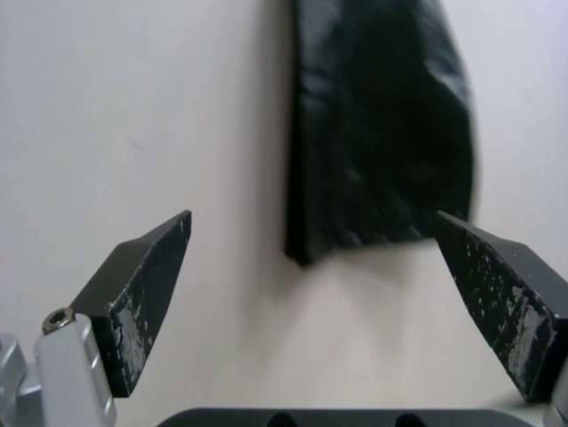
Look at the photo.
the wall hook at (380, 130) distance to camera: 400 mm.
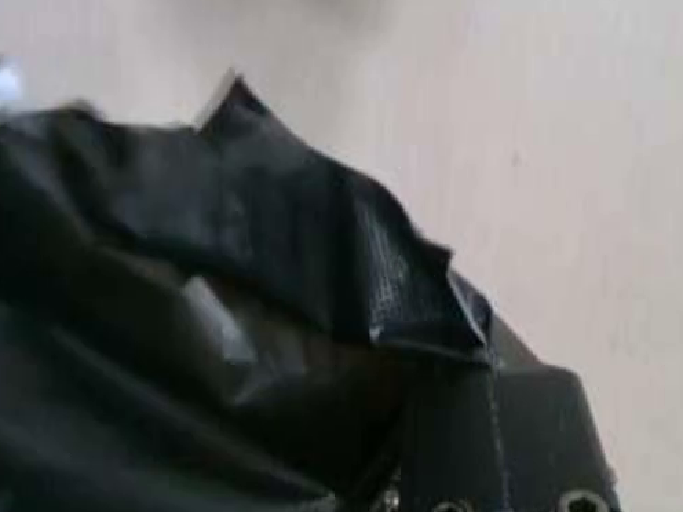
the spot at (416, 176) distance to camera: 430 mm.
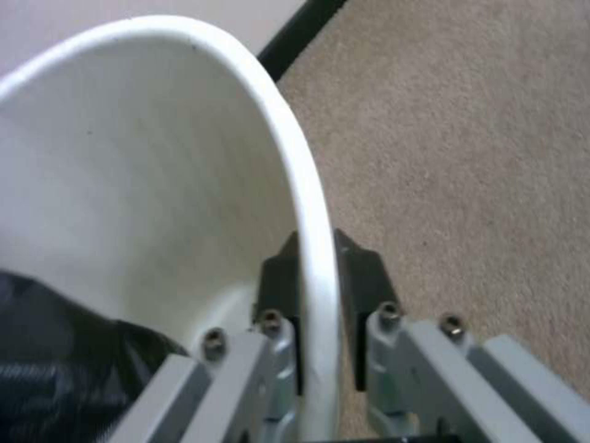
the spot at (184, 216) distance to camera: 247 mm.
